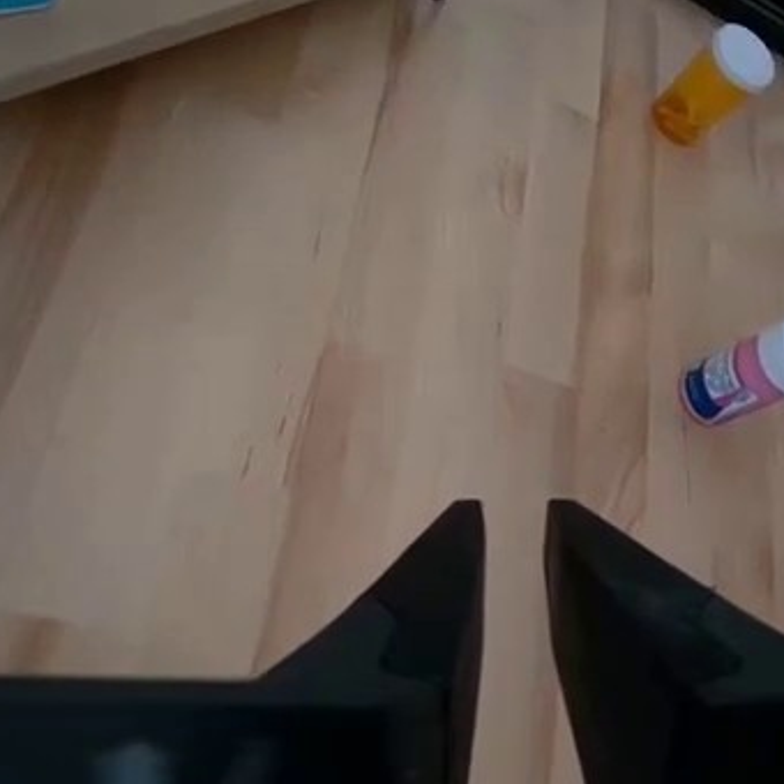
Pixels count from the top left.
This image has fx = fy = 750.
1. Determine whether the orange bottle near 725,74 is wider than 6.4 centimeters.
no
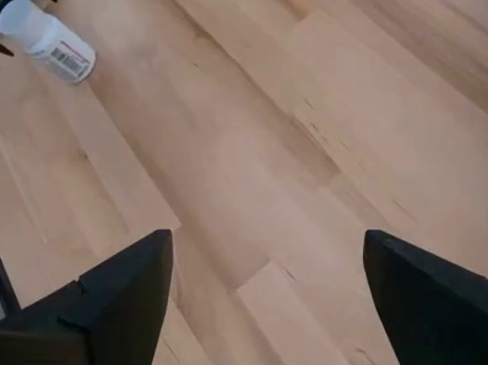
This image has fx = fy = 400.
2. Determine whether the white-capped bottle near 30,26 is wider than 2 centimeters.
yes
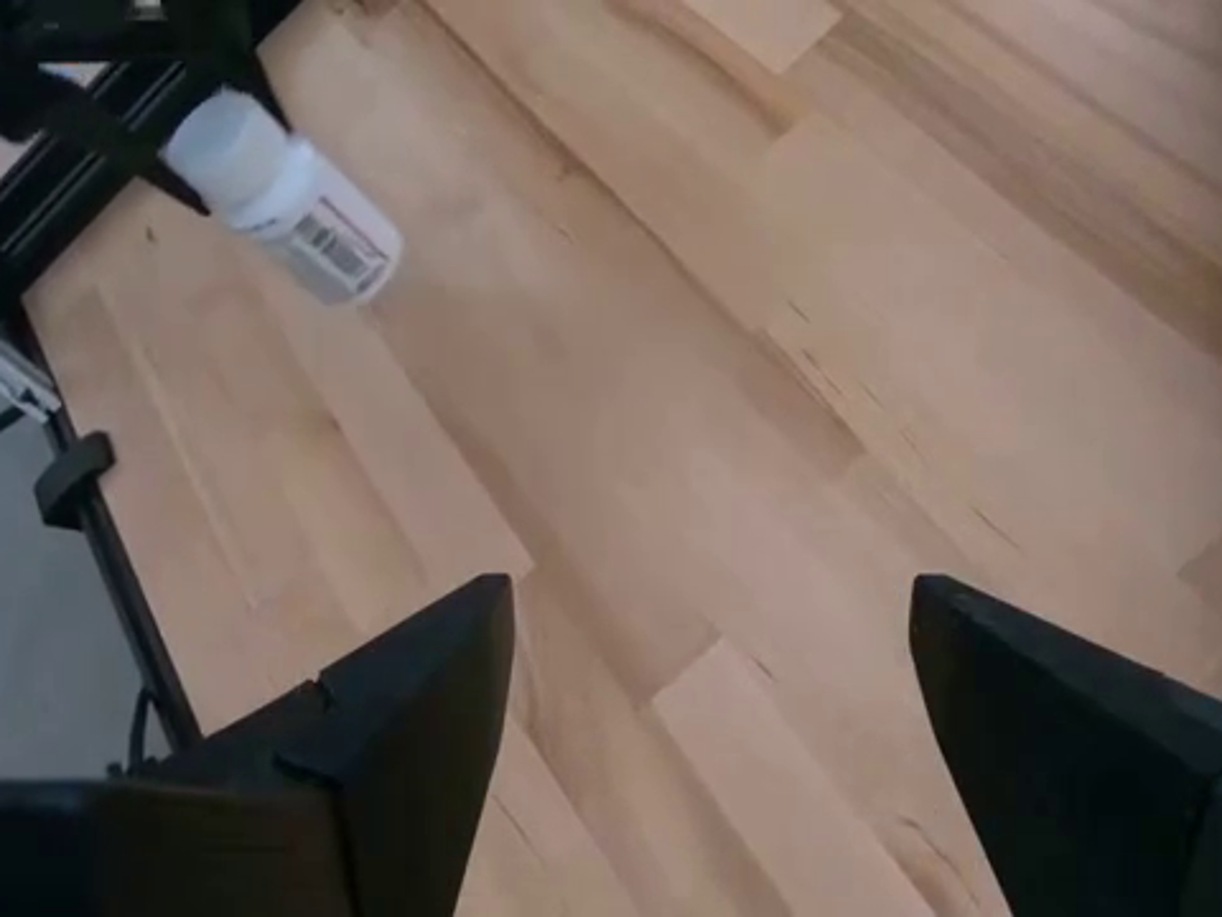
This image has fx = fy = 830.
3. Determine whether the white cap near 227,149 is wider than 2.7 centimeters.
yes
